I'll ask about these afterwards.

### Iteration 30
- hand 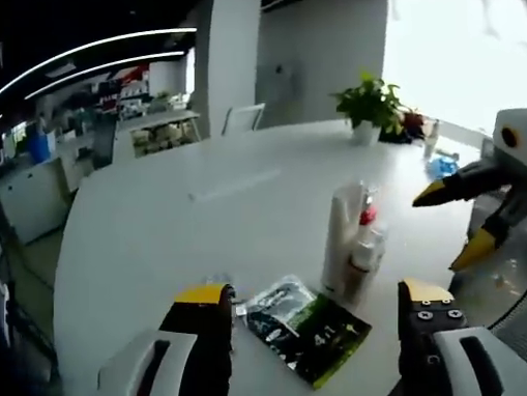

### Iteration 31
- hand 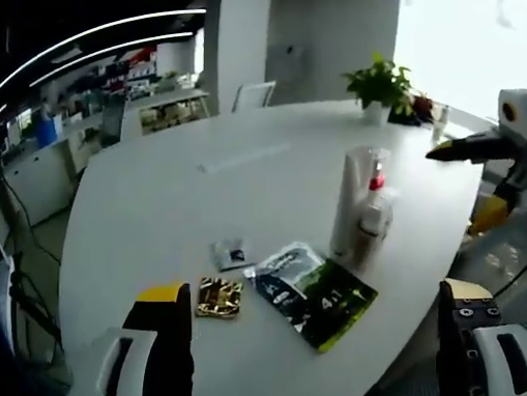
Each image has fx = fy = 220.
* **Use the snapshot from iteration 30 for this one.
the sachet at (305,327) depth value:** 25 cm
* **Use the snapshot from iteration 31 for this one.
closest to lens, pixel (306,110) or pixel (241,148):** pixel (241,148)
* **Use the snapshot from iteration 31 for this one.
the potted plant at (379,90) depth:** 84 cm
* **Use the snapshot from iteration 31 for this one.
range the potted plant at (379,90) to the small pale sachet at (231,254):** 97 cm
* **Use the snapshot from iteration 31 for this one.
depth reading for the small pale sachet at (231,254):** 34 cm
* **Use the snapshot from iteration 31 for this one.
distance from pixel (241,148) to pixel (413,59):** 223 cm
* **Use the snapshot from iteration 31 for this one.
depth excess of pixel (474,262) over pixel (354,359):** 4 cm
